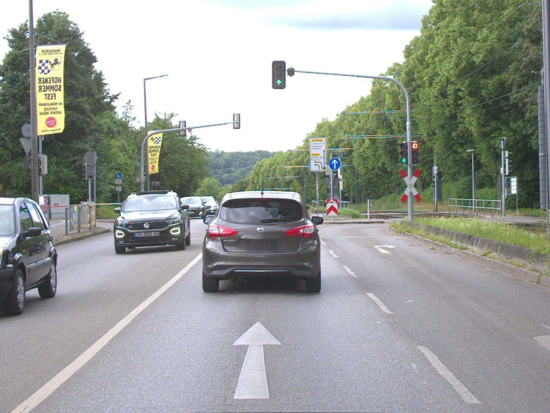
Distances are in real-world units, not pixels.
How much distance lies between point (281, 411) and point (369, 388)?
120cm

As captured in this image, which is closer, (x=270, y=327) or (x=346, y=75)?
(x=270, y=327)

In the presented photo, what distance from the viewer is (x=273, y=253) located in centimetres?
1666

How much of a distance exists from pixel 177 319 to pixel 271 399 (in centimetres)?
558

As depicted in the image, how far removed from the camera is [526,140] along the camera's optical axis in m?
69.9

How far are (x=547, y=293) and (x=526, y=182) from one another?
171 ft

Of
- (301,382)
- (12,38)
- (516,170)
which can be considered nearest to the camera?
(301,382)

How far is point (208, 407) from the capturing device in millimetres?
8248

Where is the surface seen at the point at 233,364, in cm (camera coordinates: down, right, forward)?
(137, -36, 1033)

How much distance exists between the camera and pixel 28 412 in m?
8.08

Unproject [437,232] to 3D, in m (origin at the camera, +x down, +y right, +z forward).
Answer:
(0.77, 4.90, 35.52)

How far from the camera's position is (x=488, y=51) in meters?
69.1

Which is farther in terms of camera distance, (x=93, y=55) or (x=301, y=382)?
(x=93, y=55)

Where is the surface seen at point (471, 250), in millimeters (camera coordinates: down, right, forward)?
(1025, 4609, 27589)

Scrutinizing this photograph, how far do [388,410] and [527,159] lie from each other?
64364 millimetres

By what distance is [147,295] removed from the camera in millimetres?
17158

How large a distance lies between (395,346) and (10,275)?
5.81 m

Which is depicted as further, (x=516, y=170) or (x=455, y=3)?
(x=455, y=3)

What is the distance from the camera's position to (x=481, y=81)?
2756 inches

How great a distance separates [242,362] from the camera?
407 inches

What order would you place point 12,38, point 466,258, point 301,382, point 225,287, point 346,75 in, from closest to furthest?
point 301,382
point 225,287
point 466,258
point 346,75
point 12,38

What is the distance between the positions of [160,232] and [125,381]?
20.8 metres

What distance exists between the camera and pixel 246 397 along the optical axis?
8581 mm
